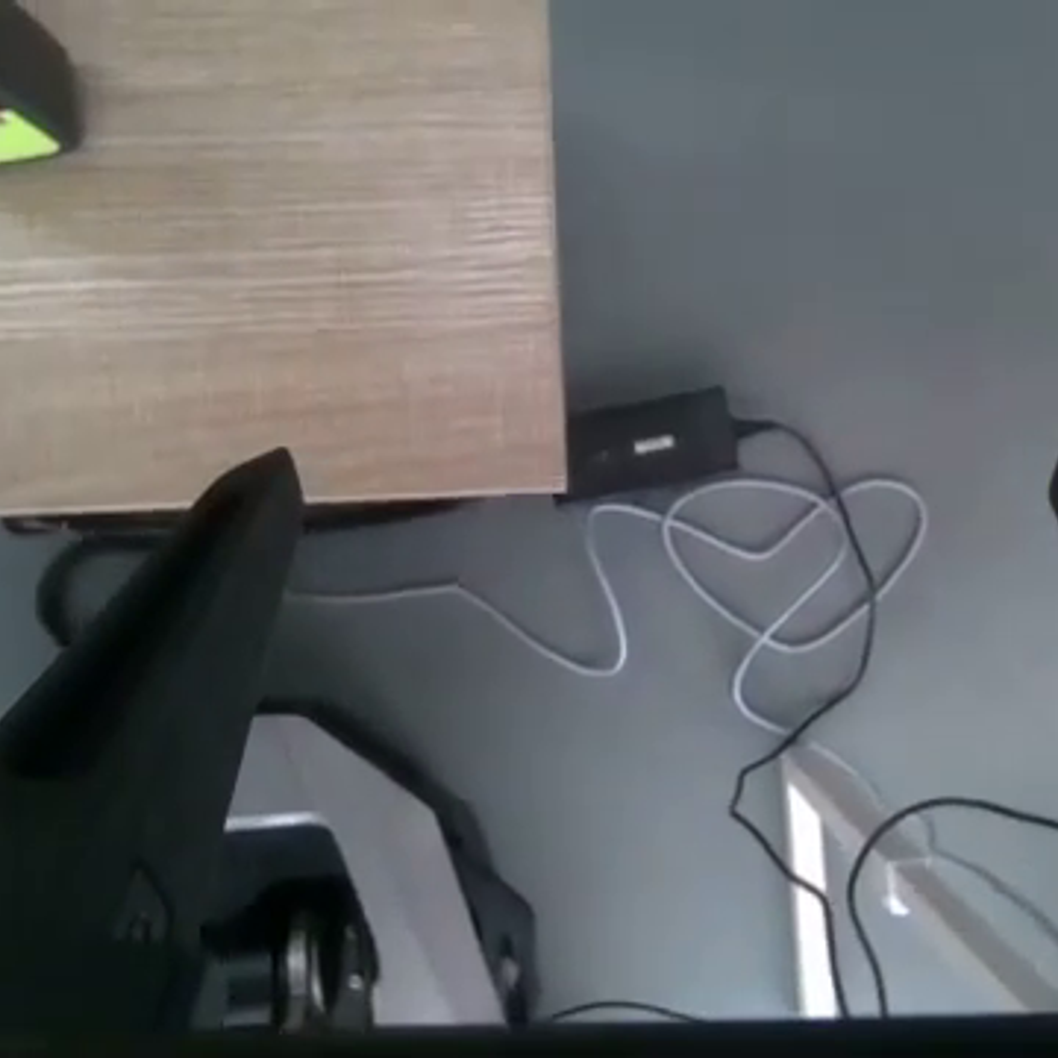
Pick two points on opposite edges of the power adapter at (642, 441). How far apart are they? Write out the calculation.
Actual size ≈ 8.9 cm
Edges: (636, 404), (651, 485)
Size in pixels = √((651 − 636)² + (485 − 404)²) = 82 px
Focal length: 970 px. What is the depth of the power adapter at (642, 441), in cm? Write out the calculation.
Depth = focal length × actual size / size in pixels = 970 × 8.9 / 82 = 105.3 cm
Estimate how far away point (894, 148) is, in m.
1.104
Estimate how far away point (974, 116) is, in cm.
110.9
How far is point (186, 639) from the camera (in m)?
0.090
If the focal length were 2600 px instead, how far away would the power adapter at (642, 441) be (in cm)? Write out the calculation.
Depth = focal length × actual size / size in pixels = 2600 × 8.9 / 82 = 282.2 cm
